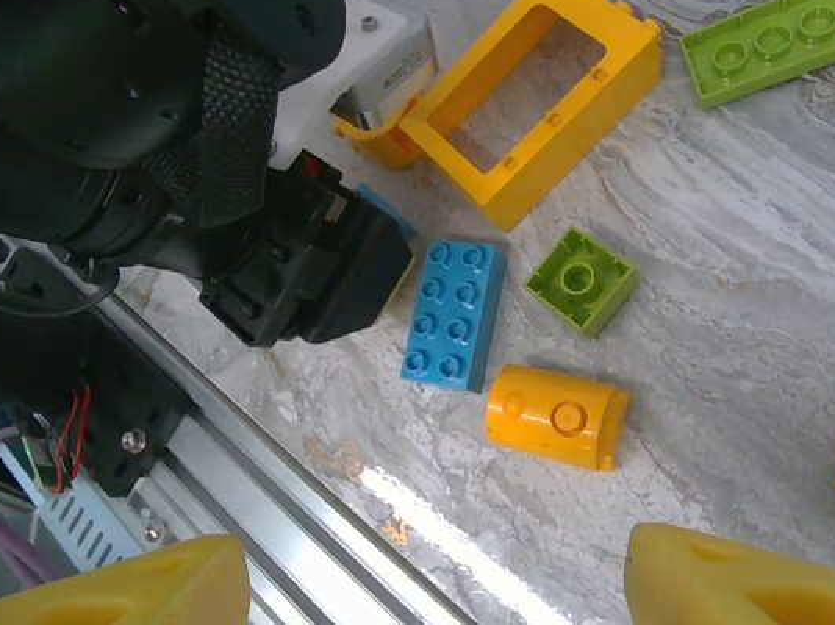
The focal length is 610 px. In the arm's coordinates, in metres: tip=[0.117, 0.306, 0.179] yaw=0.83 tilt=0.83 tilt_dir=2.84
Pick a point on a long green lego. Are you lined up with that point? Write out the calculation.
Long green lego: pixel (781, 38)
Going straight down, the gripper lands at: (613, 525)
Gap right in the picture ≈ 0.087 m
Gap up in the picture ≈ 0.185 m
Picture right, in the arm's axes = (cos(yaw), sin(yaw)) = (cos(0.83), sin(0.83)) = (0.675, 0.738)
Picture up, in the arm's axes = (-sin(yaw), cos(yaw)) = (-0.738, 0.675)
Move = gap right · picture right + gap up · picture up = 0.087 · (0.675, 0.738) + 0.185 · (-0.738, 0.675) = (-0.078, 0.189) m
Goal = tip + move = (0.117, 0.306) + (-0.078, 0.189) = (0.039, 0.495) m
Distance to move = √((-0.078)² + 0.189²) = 0.204 m
Lined up (within 0.02 m)? 0.204 ≥ 0.02, so no
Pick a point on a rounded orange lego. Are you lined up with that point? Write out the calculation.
Rounded orange lego: pixel (554, 414)
Going straight down, the gripper lands at: (613, 525)
Gap right in the picture ≈ -0.012 m
Gap up in the picture ≈ 0.039 m
Picture right, in the arm's axes = (cos(yaw), sin(yaw)) = (cos(0.83), sin(0.83)) = (0.675, 0.738)
Picture up, in the arm's axes = (-sin(yaw), cos(yaw)) = (-0.738, 0.675)
Move = gap right · picture right + gap up · picture up = -0.012 · (0.675, 0.738) + 0.039 · (-0.738, 0.675) = (-0.037, 0.017) m
Goal = tip + move = (0.117, 0.306) + (-0.037, 0.017) = (0.080, 0.323) m
Distance to move = √((-0.037)² + 0.017²) = 0.041 m
Lined up (within 0.02 m)? 0.041 ≥ 0.02, so no
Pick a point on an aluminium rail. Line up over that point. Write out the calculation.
Aluminium rail: pixel (396, 577)
Going straight down, the gripper lands at: (613, 525)
Gap right in the picture ≈ -0.094 m
Gap up in the picture ≈ -0.021 m
Picture right, in the arm's axes = (cos(yaw), sin(yaw)) = (cos(0.83), sin(0.83)) = (0.675, 0.738)
Picture up, in the arm's axes = (-sin(yaw), cos(yaw)) = (-0.738, 0.675)
Move = gap right · picture right + gap up · picture up = -0.094 · (0.675, 0.738) + (-0.021) · (-0.738, 0.675) = (-0.048, -0.084) m
Goal = tip + move = (0.117, 0.306) + (-0.048, -0.084) = (0.069, 0.222) m
Distance to move = √((-0.048)² + (-0.084)²) = 0.097 m
Lined up before moving (within 0.02 m)? 0.097 ≥ 0.02, so no
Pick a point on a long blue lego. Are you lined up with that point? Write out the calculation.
Long blue lego: pixel (455, 313)
Going straight down, the gripper lands at: (613, 525)
Gap right in the picture ≈ -0.053 m
Gap up in the picture ≈ 0.087 m
Picture right, in the arm's axes = (cos(yaw), sin(yaw)) = (cos(0.83), sin(0.83)) = (0.675, 0.738)
Picture up, in the arm's axes = (-sin(yaw), cos(yaw)) = (-0.738, 0.675)
Move = gap right · picture right + gap up · picture up = -0.053 · (0.675, 0.738) + 0.087 · (-0.738, 0.675) = (-0.100, 0.020) m
Goal = tip + move = (0.117, 0.306) + (-0.100, 0.020) = (0.017, 0.326) m
Distance to move = √((-0.100)² + 0.020²) = 0.102 m
Lined up (within 0.02 m)? 0.102 ≥ 0.02, so no
